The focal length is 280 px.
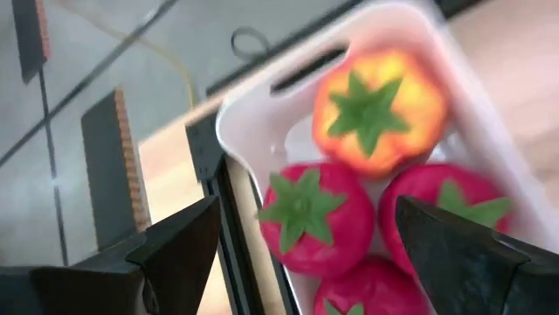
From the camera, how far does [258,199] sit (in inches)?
10.18

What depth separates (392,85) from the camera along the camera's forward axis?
0.147 m

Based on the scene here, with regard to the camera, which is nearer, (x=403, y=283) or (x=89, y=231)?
(x=403, y=283)

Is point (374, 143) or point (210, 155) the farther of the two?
point (210, 155)

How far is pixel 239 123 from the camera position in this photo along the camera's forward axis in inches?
7.73

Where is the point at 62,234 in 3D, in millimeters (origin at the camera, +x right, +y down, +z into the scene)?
(-1682, 569, 2139)

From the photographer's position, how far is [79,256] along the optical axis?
6.529 ft

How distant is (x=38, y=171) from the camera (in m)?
2.409

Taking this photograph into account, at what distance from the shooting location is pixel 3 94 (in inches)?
115.65

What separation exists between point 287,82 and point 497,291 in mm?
153

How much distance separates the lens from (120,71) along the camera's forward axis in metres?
1.871

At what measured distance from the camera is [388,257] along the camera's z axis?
179mm

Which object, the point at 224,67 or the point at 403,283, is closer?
the point at 403,283

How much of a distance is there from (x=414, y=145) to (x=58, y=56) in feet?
10.174

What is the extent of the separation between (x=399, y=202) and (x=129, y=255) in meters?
0.088

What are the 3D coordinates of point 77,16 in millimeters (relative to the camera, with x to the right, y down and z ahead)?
(-1642, -1155, 2241)

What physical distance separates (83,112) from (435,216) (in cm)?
254.3

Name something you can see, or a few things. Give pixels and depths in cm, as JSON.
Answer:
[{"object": "white basket", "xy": [419, 27], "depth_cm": 14.2}]
